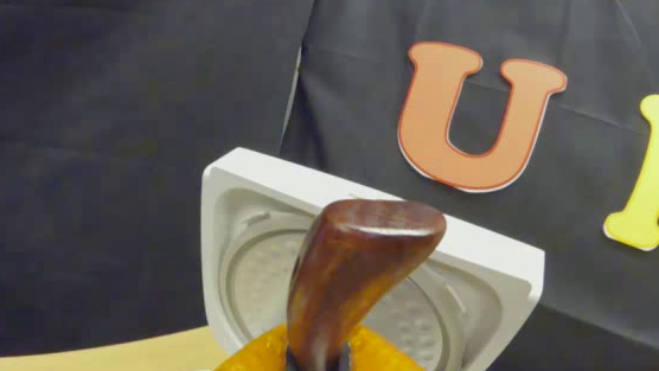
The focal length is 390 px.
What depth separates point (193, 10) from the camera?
0.75m

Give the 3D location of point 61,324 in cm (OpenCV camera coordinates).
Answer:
(-81.7, 49.5, 88.7)

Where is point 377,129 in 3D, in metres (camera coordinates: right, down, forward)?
(0.099, -0.128, 0.767)

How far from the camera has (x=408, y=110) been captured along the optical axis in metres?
0.73

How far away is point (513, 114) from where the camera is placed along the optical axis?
62.9 centimetres

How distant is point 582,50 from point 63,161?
1.21m

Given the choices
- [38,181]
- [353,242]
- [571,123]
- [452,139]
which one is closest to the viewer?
[353,242]

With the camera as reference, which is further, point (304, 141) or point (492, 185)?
point (304, 141)

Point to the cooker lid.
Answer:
(469, 286)

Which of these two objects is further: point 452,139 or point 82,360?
point 452,139

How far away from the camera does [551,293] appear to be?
0.58 m

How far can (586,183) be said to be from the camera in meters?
0.56

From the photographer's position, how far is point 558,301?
0.57 m

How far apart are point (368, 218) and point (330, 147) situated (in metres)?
0.74

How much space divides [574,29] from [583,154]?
27.1 cm

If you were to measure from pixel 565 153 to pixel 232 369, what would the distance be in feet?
2.19

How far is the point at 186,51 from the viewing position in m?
0.78

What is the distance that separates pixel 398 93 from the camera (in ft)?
2.43
